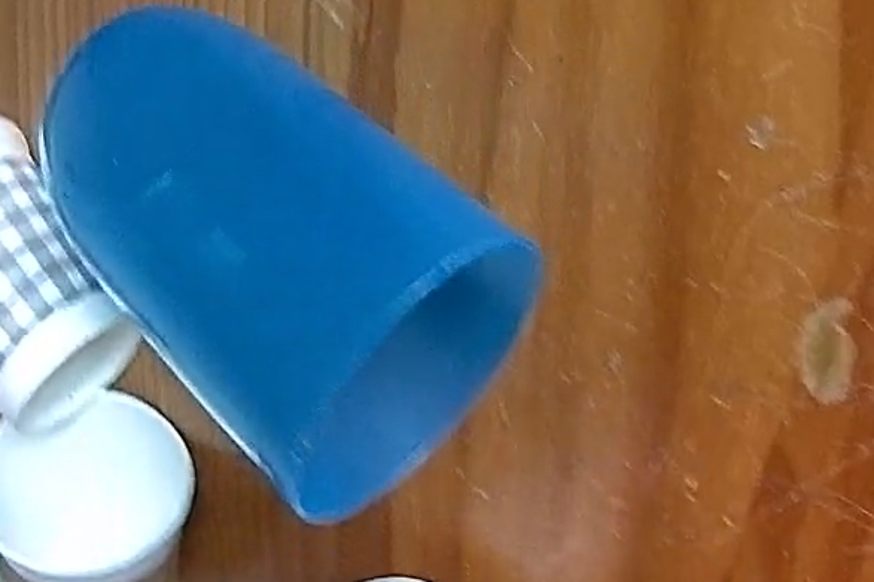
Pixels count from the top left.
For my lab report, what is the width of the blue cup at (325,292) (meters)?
Approx. 0.057 meters.
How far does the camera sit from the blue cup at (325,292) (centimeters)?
Approx. 14.0 centimeters.
